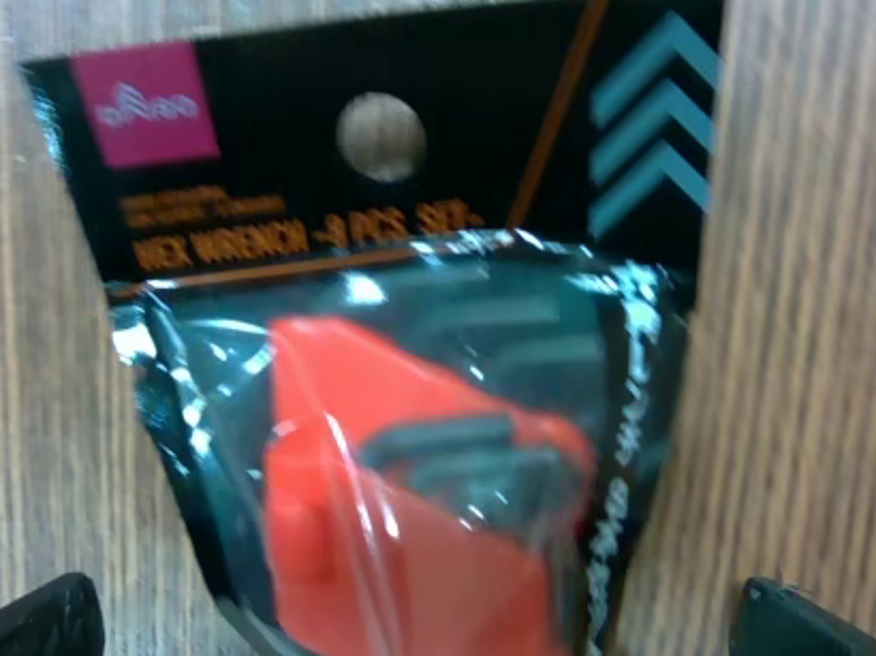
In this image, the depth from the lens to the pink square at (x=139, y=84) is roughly 8 cm.
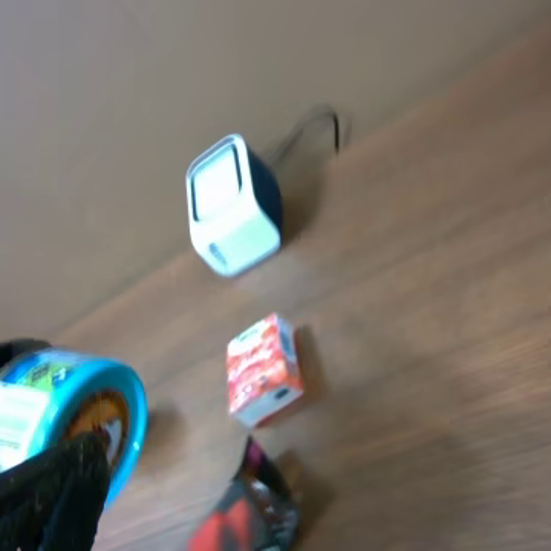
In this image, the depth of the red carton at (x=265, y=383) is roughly 35 cm.
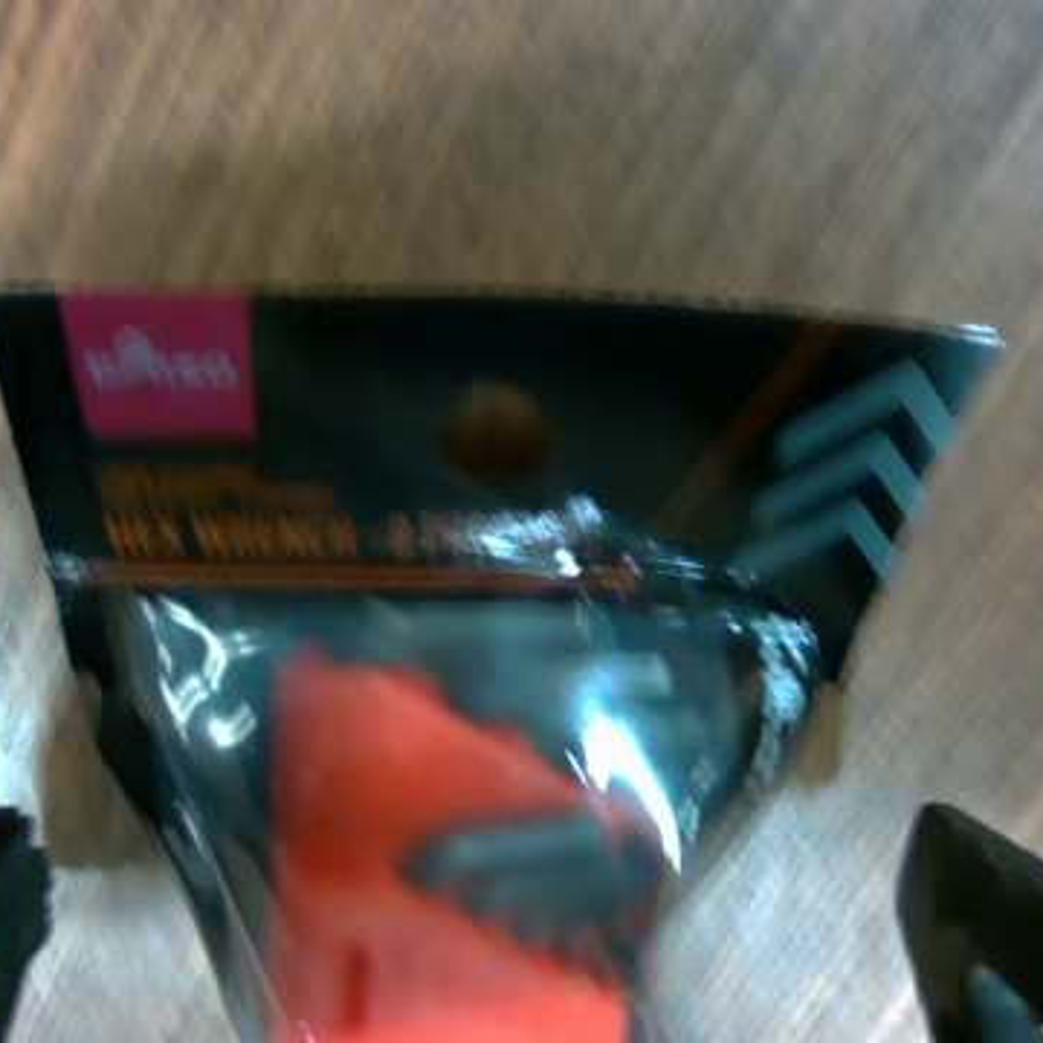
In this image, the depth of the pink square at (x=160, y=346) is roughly 7 cm.
